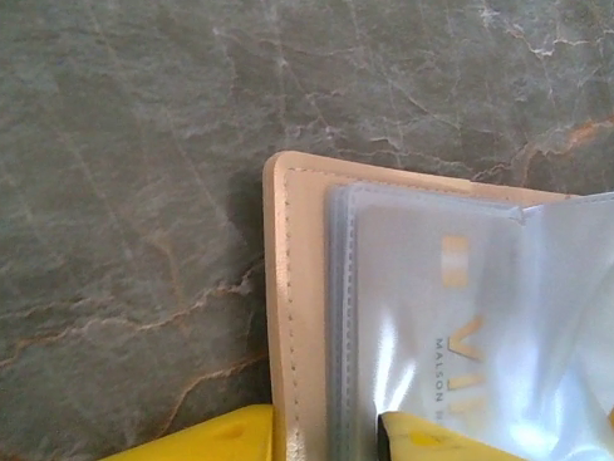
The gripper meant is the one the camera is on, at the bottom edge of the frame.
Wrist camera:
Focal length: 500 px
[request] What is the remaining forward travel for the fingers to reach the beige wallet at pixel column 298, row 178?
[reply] approximately 0.8 inches
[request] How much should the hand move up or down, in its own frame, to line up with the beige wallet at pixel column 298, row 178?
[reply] 1.8 inches up
